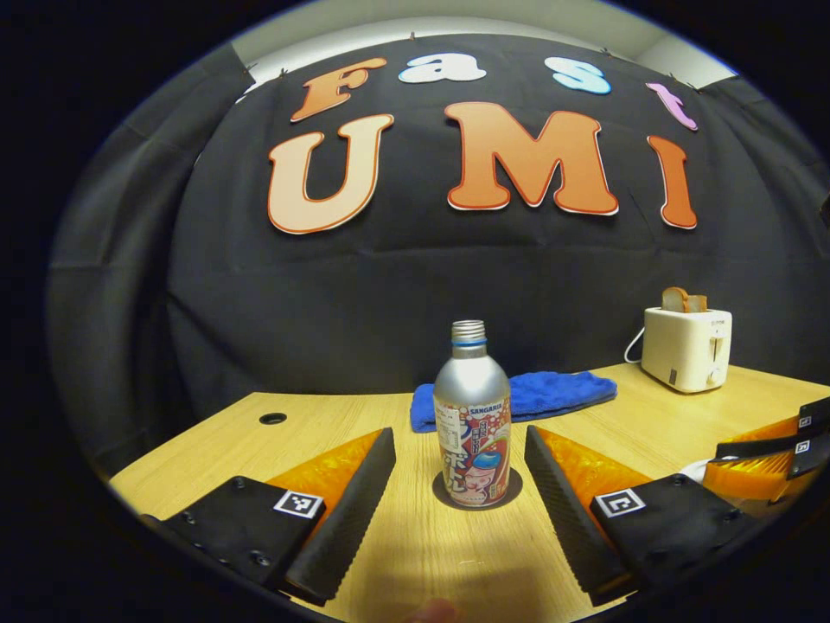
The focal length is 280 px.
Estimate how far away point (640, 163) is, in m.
0.466
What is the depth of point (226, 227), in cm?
41.5
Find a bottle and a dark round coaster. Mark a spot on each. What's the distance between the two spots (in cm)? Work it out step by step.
Bottle: at (471, 383), depth ≈ 17.0 cm
Dark round coaster: at (506, 500), depth ≈ 18.5 cm
Difference across the image ≈ 13.5 cm
Depth difference = 18.5 - 17.0 = 1.5 cm
Distance = √(difference across the image² + depth difference²) = √(13.5² + 1.5²) = 13.6 cm
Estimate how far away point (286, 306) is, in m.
0.442
